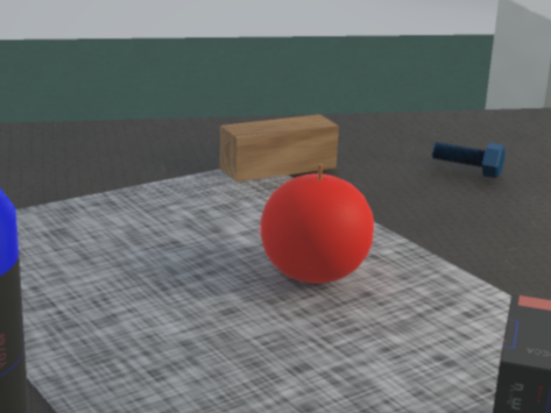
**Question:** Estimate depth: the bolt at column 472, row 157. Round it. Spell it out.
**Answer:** Eighty-six centimetres.

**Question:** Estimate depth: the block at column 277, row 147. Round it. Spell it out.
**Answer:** Eighty-two centimetres.

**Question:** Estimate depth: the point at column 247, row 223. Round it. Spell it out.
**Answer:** Seventy-four centimetres.

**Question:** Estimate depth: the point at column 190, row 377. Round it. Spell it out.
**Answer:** Fifty-five centimetres.

